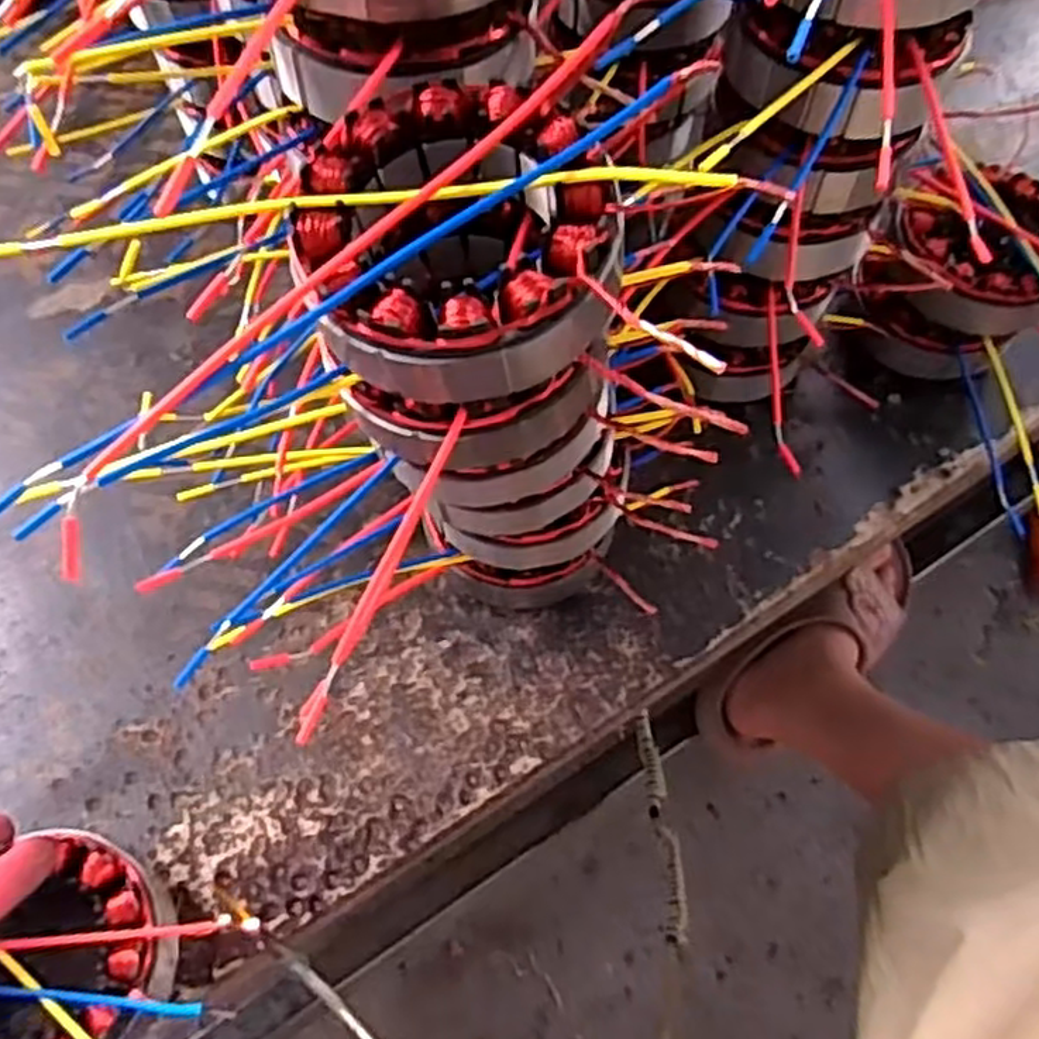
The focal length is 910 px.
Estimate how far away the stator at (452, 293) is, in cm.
24.3
